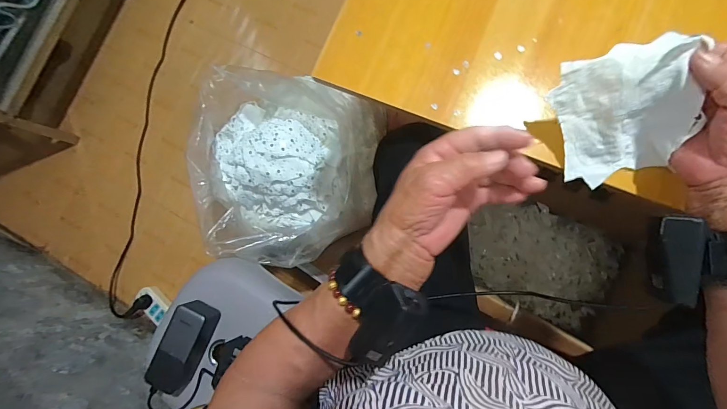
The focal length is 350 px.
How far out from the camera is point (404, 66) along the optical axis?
0.378 metres

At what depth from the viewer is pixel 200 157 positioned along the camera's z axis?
0.637 meters

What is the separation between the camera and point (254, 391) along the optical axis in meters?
0.286

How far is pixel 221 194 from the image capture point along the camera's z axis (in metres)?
0.682

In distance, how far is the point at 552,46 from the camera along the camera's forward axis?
35.1cm

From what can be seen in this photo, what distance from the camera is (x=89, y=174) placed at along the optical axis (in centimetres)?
95.1

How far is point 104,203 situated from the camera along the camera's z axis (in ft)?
3.173

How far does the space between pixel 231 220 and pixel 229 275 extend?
0.101 m

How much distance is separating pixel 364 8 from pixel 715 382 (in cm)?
47.0

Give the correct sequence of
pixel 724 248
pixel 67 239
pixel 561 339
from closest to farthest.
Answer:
pixel 724 248, pixel 561 339, pixel 67 239

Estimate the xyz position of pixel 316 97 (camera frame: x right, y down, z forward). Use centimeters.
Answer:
(-8.4, -19.6, 63.9)

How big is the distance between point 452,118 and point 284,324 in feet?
0.856

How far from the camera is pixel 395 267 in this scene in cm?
27.5

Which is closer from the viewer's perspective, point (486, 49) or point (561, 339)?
point (486, 49)

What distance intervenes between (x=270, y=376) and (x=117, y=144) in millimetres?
955

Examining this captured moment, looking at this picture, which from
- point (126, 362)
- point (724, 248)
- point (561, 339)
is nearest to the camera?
point (724, 248)

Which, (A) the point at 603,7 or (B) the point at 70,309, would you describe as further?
(B) the point at 70,309

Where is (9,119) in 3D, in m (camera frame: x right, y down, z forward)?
(-0.783, -0.187, 0.799)

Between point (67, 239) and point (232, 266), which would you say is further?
point (67, 239)

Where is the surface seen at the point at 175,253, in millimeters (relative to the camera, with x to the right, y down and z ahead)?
(-486, 128, 916)

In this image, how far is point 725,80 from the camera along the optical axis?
0.783ft

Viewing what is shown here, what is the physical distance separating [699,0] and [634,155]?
171 millimetres

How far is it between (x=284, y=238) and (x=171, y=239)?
46.3 centimetres
